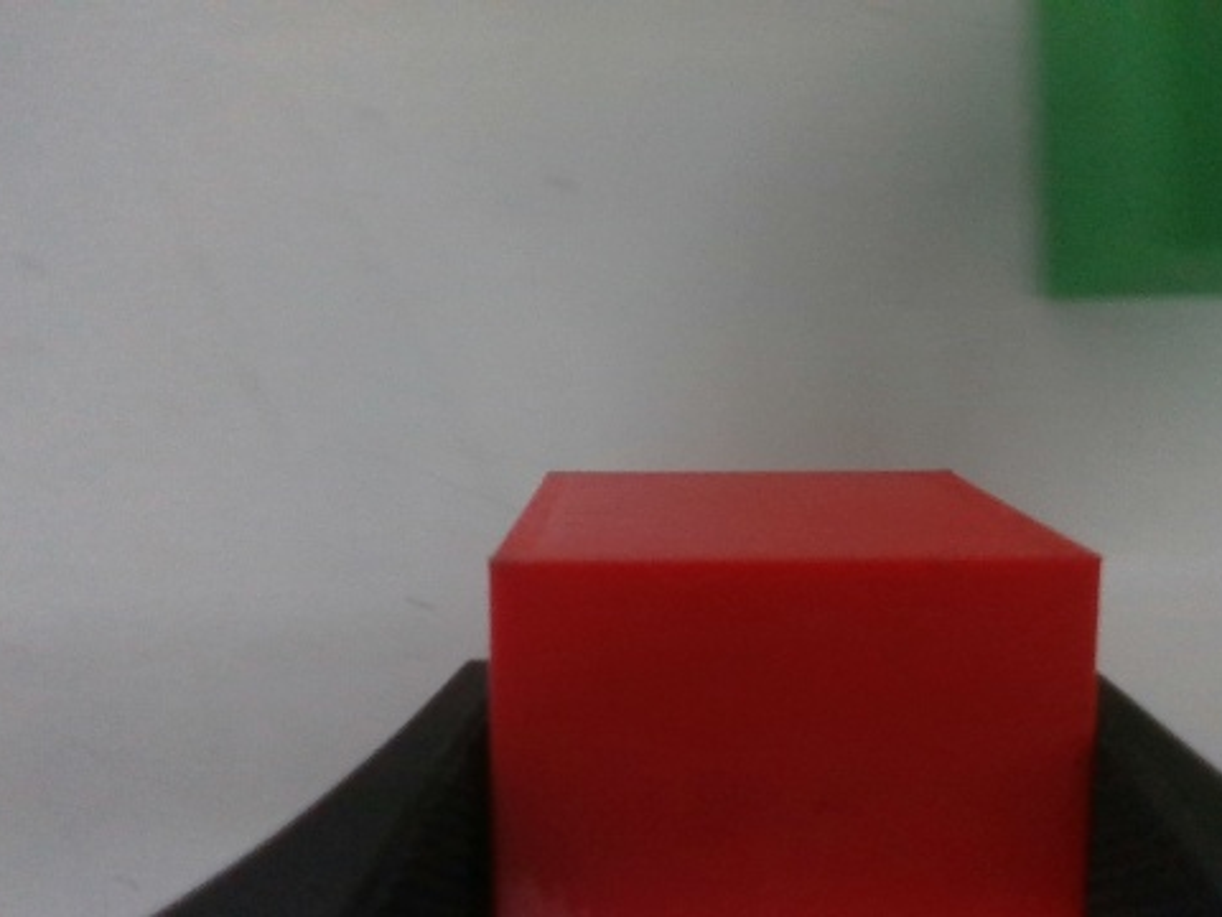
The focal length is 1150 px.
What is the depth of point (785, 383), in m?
0.181
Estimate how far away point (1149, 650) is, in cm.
18.5
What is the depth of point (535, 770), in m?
0.097
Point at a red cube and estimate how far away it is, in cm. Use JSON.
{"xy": [793, 645], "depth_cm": 9.7}
